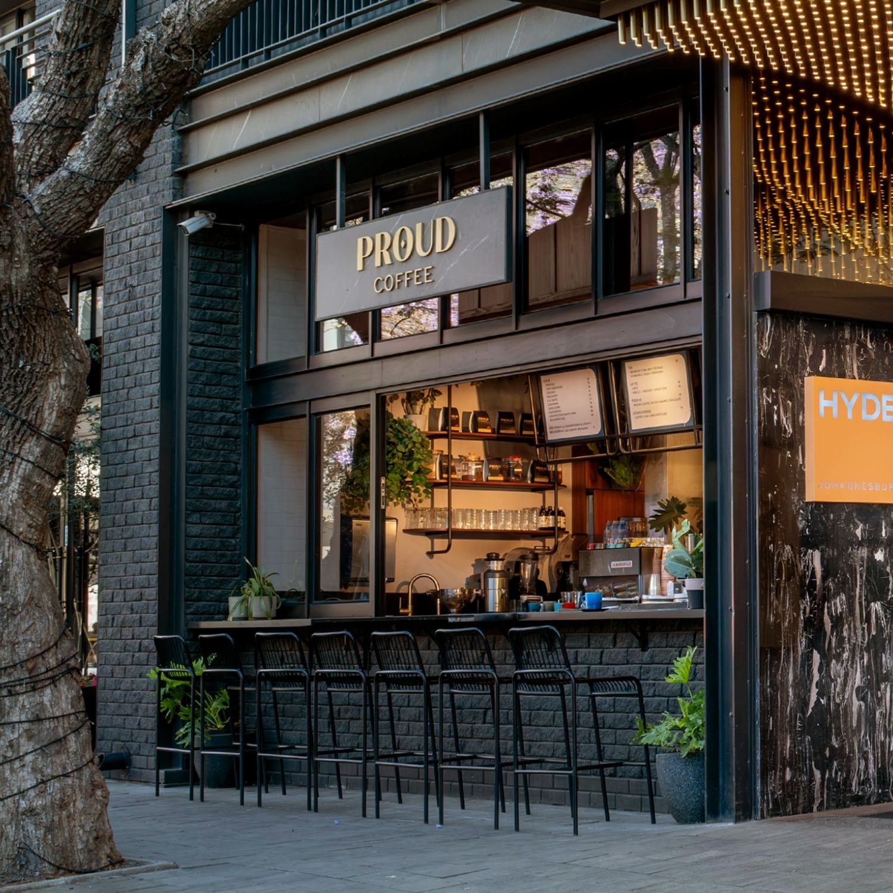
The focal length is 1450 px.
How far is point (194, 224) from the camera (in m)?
11.453
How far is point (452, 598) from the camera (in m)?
10.859
